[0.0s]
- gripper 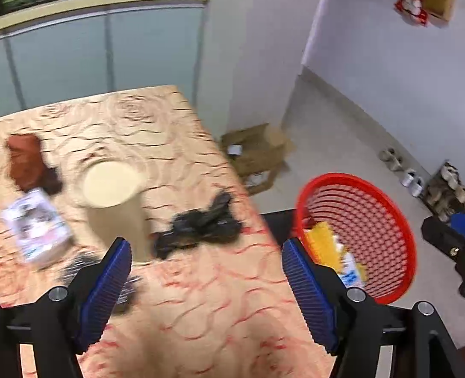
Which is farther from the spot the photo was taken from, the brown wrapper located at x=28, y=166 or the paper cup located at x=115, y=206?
The more distant is the brown wrapper.
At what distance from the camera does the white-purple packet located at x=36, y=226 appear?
Roughly 7.7in from the viewpoint.
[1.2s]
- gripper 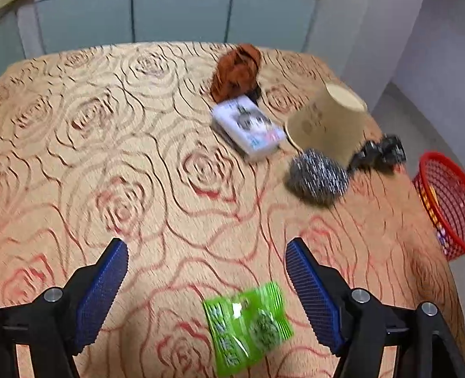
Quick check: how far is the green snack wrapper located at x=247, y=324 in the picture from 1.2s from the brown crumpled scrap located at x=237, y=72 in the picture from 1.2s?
It's about 9.6in.
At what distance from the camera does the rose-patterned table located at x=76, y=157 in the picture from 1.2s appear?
Approximately 9.5in.
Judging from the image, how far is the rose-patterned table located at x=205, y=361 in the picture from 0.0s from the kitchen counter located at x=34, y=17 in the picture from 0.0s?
Roughly 37.8in in a straight line.
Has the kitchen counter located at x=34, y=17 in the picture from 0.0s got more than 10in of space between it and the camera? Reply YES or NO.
YES.
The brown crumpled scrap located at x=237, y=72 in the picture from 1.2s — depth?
Somewhere near 10.6in.
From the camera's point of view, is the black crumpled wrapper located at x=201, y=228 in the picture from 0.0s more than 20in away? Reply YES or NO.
NO.
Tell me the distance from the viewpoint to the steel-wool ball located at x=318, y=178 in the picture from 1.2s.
9.3in, roughly.
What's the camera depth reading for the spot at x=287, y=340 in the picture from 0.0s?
The spot at x=287, y=340 in the picture from 0.0s sits about 8.3in away.
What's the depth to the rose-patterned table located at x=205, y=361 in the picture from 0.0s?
7.3in, roughly.
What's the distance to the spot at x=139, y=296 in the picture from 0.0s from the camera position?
I'd say 8.3in.
